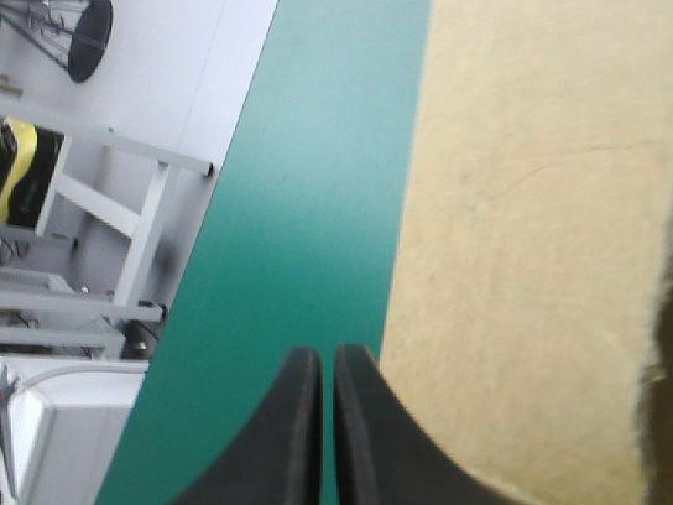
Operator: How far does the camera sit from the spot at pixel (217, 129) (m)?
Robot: Approximately 2.39 m
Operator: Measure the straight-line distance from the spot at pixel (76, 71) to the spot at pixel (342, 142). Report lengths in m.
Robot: Approximately 3.38 m
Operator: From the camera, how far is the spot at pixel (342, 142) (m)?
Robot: Approximately 0.52 m
